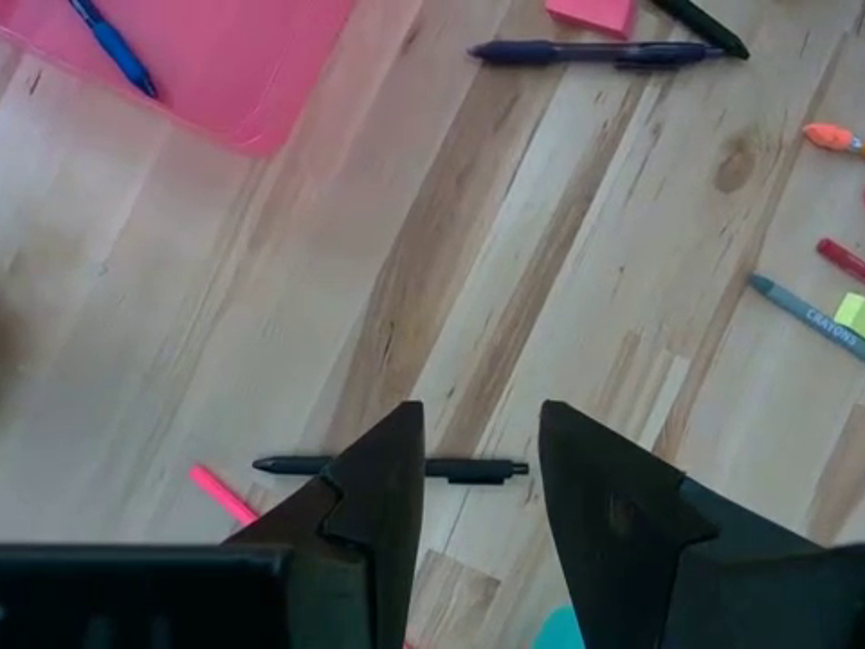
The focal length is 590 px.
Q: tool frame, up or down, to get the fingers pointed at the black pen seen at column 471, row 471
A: down
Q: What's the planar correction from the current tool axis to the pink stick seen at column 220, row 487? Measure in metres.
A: 0.127 metres to the left, 0.130 metres down
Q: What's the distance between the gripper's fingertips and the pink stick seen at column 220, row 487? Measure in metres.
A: 0.247 metres
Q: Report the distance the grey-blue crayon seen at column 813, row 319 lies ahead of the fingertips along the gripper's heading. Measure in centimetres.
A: 21.0 centimetres
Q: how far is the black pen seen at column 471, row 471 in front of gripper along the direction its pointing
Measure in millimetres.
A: 173 millimetres
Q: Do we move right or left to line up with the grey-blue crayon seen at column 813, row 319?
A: right
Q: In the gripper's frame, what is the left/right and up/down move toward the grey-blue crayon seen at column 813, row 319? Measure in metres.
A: 0.199 metres to the right, 0.050 metres down
